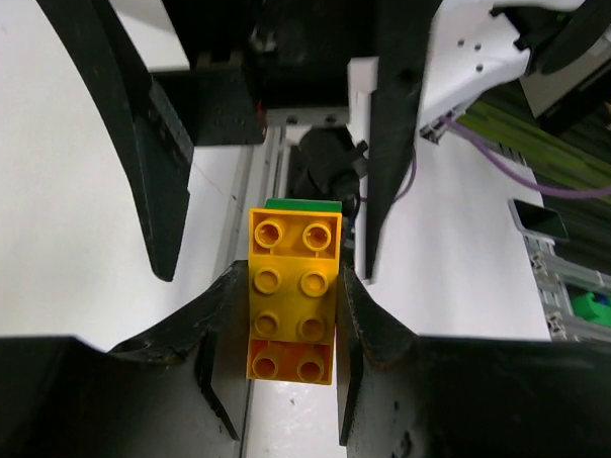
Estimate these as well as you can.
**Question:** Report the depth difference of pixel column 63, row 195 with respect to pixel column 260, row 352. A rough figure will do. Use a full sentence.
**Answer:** From the camera, pixel column 63, row 195 is more distant than pixel column 260, row 352 by 0.30 meters.

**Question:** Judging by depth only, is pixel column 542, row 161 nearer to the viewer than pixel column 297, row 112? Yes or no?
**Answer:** no

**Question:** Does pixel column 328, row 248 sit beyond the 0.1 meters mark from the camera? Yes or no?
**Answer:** yes

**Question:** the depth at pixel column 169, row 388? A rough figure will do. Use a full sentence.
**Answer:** Along the camera's viewing axis, pixel column 169, row 388 is 0.06 meters out.

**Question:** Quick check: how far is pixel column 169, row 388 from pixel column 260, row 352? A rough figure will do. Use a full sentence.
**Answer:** The actual distance between pixel column 169, row 388 and pixel column 260, row 352 is close to 0.08 meters.

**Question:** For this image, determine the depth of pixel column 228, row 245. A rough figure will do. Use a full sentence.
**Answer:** In this image, the depth of pixel column 228, row 245 is roughly 0.50 meters.

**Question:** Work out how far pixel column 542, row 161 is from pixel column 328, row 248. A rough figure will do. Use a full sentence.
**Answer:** A string stretched from pixel column 542, row 161 to pixel column 328, row 248 would measure 3.17 meters.

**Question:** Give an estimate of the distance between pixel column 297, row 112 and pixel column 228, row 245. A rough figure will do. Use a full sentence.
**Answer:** The vector from pixel column 297, row 112 to pixel column 228, row 245 has a length of 0.32 meters.

